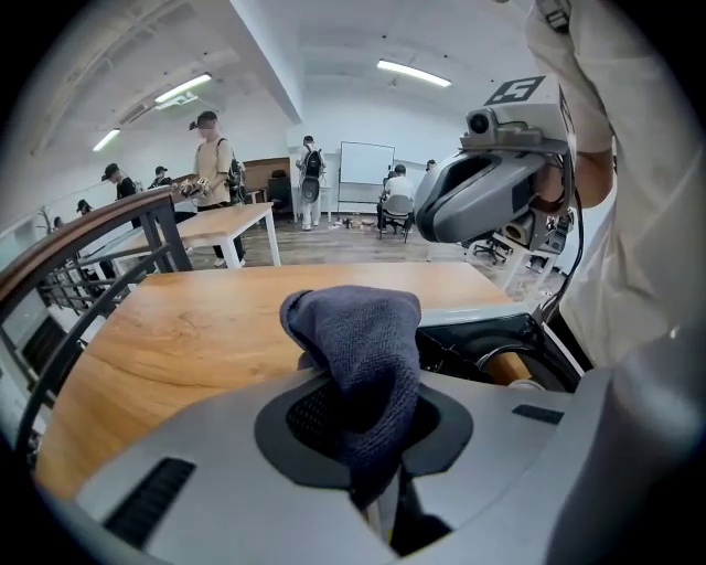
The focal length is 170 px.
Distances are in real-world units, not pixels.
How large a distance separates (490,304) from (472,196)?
34.9 cm

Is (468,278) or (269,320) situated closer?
(269,320)

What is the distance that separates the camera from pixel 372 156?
3106mm

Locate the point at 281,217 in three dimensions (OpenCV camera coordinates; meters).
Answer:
(-1.670, -1.478, 3.554)

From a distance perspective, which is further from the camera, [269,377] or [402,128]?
[402,128]

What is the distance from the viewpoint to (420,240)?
294.8cm

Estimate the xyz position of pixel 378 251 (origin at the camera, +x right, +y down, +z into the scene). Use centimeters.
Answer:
(36.4, -45.0, 240.7)

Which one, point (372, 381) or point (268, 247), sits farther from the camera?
point (268, 247)

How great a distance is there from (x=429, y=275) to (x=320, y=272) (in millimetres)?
262

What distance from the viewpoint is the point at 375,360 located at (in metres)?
0.07

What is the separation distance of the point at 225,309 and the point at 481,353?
364mm

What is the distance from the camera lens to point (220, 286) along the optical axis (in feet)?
0.98

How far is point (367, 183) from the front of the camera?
3461 mm

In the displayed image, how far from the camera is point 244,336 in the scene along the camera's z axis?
21.3 cm

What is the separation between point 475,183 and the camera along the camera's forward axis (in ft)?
0.26

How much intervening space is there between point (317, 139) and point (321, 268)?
3929mm

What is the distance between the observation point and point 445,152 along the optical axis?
3.20m

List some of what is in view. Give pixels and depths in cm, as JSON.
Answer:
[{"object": "dark blue-grey knitted cloth", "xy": [359, 332], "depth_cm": 8.2}]
